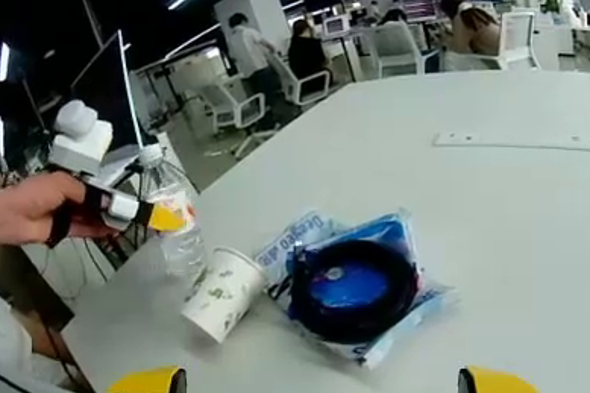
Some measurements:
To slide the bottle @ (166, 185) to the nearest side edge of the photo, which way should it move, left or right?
left
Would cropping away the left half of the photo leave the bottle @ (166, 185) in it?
no
